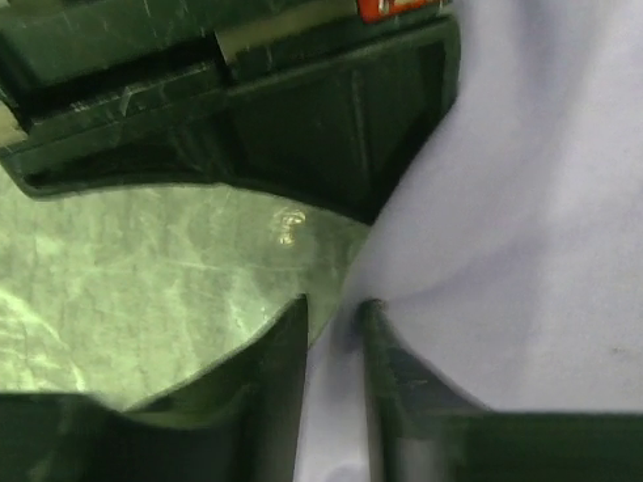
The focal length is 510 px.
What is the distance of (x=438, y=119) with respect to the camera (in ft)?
0.464

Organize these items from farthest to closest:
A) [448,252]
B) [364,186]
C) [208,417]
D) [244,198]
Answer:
[244,198] → [448,252] → [364,186] → [208,417]

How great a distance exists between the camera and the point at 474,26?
163mm

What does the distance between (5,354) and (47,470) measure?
20.6 cm

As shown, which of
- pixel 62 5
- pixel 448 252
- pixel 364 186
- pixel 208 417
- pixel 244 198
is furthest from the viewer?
pixel 244 198

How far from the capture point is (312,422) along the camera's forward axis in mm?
188

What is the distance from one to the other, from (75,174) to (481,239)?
12.3 cm

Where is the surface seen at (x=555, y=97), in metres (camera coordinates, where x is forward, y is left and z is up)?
(0.165, -0.077, 0.047)

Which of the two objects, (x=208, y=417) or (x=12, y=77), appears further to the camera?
(x=12, y=77)

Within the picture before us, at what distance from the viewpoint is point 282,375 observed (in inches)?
3.73

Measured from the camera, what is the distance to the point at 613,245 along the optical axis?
0.572ft

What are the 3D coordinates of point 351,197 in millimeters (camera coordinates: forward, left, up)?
(151, -9, 13)

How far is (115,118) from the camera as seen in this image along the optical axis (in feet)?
0.338

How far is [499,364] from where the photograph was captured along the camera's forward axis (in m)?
0.182

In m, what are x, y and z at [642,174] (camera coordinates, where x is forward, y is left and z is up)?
(0.170, -0.111, 0.023)

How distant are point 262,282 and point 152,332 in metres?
0.047

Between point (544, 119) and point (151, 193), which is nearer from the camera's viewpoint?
point (544, 119)

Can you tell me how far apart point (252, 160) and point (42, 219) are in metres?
0.112

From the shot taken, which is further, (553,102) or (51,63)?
(553,102)

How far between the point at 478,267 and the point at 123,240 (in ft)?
0.429

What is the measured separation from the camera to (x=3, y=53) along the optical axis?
0.089m

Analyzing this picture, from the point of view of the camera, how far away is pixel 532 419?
32 mm

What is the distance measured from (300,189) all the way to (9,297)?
0.438 feet
